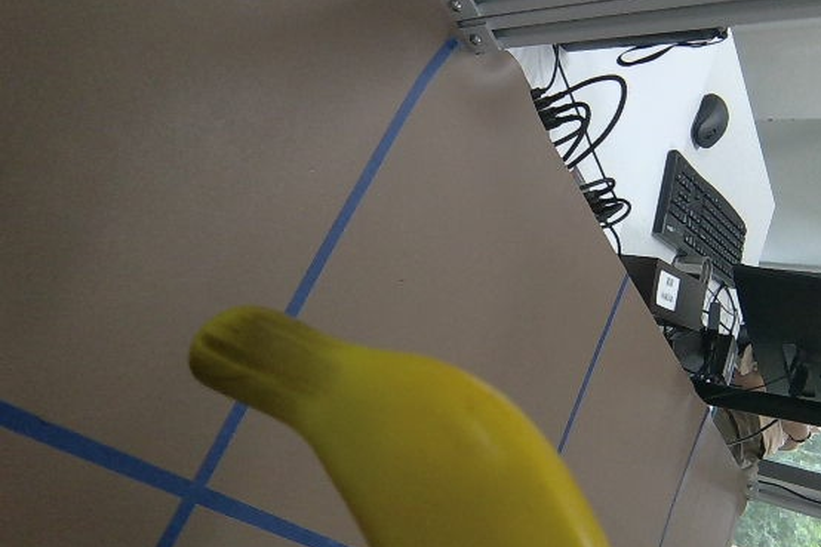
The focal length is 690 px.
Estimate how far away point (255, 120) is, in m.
0.40
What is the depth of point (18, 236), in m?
0.31
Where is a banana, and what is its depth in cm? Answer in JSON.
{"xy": [452, 509], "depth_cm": 15.3}
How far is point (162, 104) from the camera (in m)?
0.35
